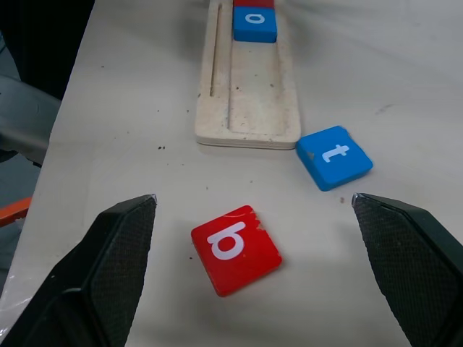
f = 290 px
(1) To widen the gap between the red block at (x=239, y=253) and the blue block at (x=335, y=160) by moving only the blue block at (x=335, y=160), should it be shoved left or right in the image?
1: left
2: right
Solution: 2
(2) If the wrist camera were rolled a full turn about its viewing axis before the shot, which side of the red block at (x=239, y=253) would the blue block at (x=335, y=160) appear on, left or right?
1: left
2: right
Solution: 2
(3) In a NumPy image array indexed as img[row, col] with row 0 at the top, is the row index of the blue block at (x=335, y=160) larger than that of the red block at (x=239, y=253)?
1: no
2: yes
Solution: 1
